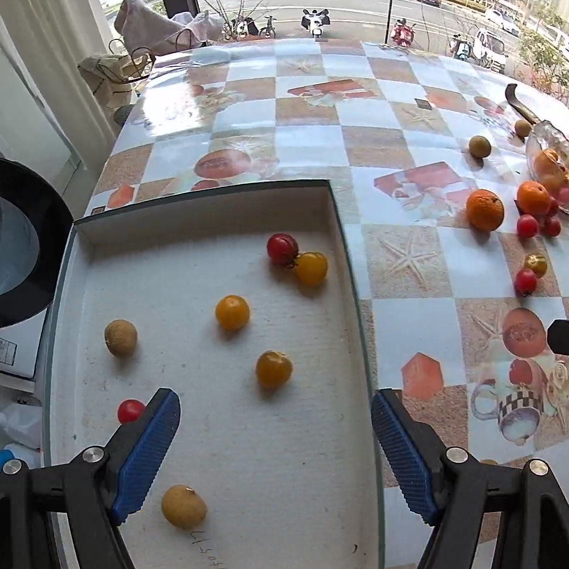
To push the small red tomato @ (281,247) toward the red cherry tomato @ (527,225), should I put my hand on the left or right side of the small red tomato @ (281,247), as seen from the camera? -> Left
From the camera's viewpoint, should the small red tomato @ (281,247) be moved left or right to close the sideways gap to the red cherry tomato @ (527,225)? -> Right
